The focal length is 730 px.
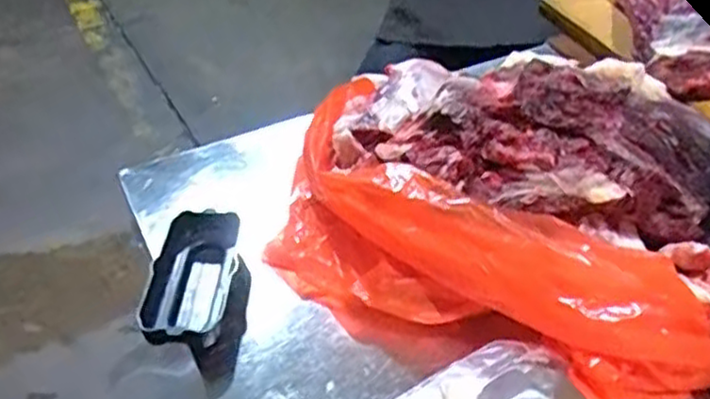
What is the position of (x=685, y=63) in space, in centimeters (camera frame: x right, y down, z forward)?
(27.1, -11.1, 60.2)

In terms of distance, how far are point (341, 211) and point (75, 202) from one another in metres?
1.36

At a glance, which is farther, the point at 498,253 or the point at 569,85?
the point at 569,85

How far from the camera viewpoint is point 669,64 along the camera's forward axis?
23.86 inches

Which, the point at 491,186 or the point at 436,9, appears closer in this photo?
the point at 491,186

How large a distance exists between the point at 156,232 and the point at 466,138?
23.9 cm

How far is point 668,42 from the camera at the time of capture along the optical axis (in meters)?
0.62

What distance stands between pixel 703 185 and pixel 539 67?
0.431 ft

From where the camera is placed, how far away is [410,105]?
54.4 cm

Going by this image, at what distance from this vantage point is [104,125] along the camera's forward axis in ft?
5.41

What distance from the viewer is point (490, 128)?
481mm

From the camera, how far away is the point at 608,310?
39.9 centimetres

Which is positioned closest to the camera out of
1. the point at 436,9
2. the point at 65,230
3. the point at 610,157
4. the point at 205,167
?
the point at 610,157

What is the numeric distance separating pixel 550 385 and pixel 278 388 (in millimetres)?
158

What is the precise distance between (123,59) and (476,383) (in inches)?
60.01

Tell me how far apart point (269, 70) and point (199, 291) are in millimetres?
1384

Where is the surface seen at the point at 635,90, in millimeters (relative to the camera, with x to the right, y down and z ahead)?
(186, -73, 487)

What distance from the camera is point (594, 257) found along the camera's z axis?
0.41 m

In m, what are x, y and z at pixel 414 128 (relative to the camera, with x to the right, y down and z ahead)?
(0.043, -0.051, 0.534)

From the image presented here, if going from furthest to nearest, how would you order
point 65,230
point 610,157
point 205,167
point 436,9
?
point 65,230, point 436,9, point 205,167, point 610,157

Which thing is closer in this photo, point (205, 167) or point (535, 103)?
point (535, 103)

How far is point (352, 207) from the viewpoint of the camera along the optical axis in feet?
1.57

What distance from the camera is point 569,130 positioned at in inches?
18.48
